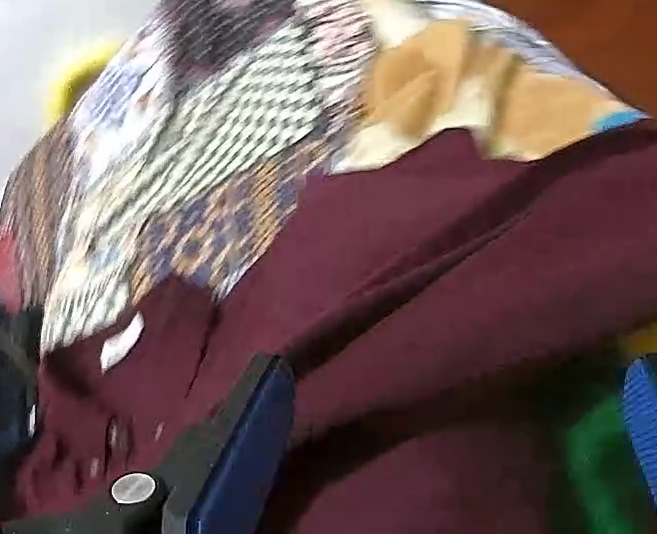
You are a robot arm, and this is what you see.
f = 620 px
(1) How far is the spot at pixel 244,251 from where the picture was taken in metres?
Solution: 0.492 meters.
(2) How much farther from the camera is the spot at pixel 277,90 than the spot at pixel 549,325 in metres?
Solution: 0.422 meters.
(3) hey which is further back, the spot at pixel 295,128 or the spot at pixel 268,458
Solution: The spot at pixel 295,128.
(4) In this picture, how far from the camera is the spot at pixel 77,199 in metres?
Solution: 0.756 meters.
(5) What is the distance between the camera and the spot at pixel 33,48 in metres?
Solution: 1.405 meters.
